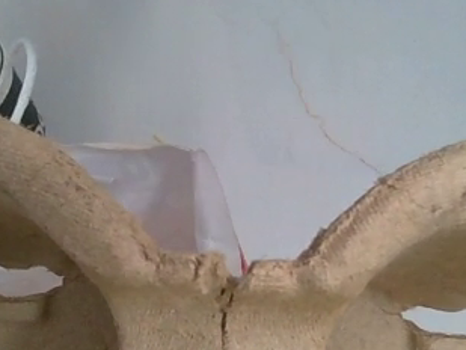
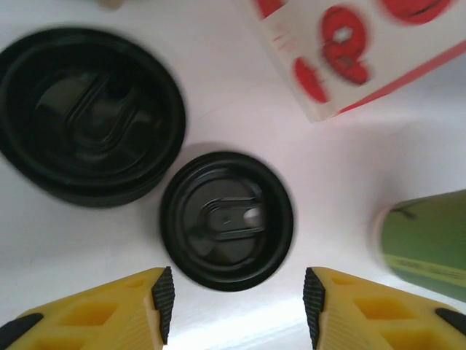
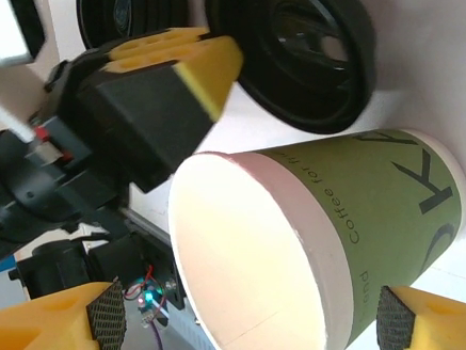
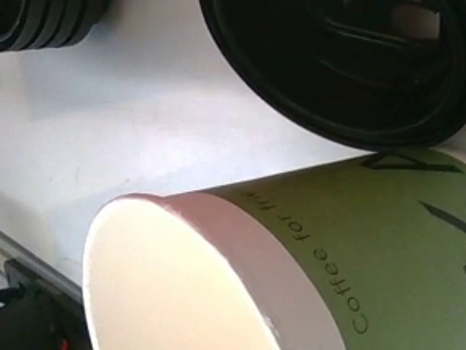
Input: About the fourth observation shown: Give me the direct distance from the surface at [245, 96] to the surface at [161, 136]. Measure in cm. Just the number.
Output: 7.3
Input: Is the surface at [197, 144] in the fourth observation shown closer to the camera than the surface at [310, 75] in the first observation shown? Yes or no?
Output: yes
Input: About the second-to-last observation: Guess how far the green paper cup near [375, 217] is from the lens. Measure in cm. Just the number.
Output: 13.6
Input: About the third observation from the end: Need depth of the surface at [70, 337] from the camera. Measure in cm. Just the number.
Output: 5.9
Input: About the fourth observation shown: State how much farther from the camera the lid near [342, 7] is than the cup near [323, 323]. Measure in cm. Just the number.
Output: 7.7
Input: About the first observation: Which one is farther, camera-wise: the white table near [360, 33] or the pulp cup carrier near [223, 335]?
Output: white table
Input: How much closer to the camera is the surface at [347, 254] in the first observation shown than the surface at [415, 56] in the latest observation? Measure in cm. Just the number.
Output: 11.6
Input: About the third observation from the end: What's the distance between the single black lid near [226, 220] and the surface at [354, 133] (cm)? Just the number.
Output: 13.9
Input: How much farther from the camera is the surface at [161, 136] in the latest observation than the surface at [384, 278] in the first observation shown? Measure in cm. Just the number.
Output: 23.2
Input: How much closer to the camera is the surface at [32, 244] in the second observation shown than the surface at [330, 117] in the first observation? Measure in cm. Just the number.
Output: 33.4
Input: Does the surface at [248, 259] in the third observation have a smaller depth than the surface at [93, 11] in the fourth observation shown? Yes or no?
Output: yes
